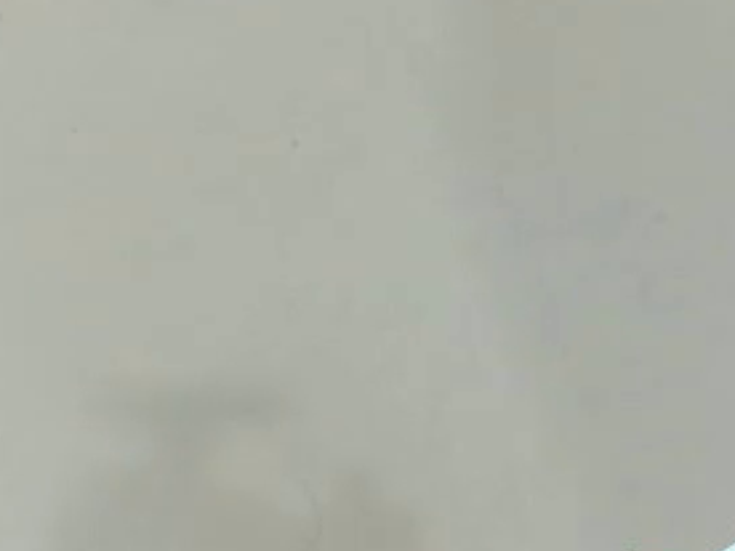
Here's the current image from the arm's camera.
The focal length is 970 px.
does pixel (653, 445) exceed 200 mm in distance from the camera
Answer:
yes
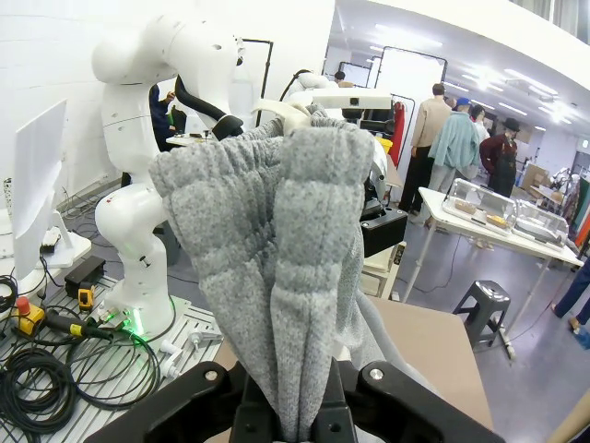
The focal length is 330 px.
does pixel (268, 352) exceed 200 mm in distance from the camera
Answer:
no
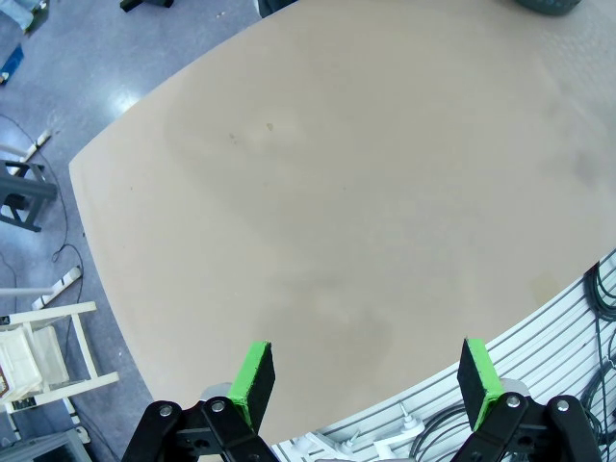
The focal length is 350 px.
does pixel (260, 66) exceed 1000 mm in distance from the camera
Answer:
no
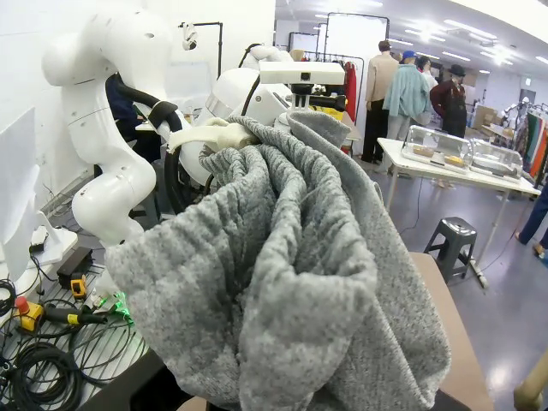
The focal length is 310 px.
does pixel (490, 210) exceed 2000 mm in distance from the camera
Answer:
yes
